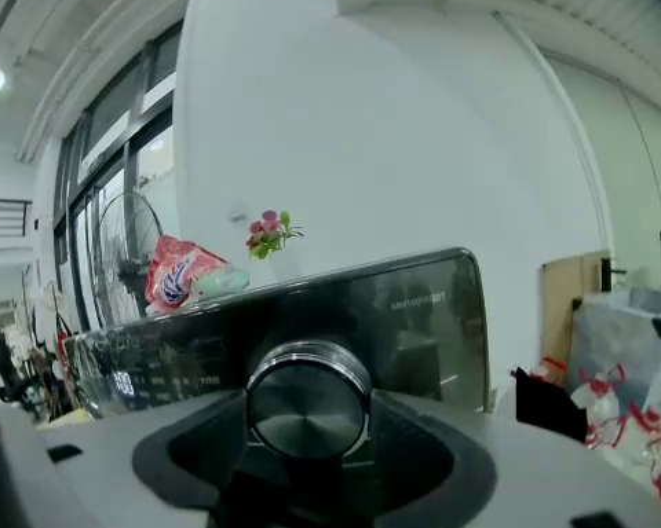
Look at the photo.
Could you work out the distance between the surface at <379, 245> and the round metal dial at <306, 404>, in inches? Leave out the unit.
32.1
how far the surface at <167, 173> from the surface at <452, 212>
(in inches) Leave out the unit.
77.7
how far is the surface at <368, 219> from the surface at <254, 127> in real life
(in inches) Leave out the unit.
29.1
In this image, is the round metal dial at <306, 404> over 5 inches away from the camera? Answer yes or no.
No
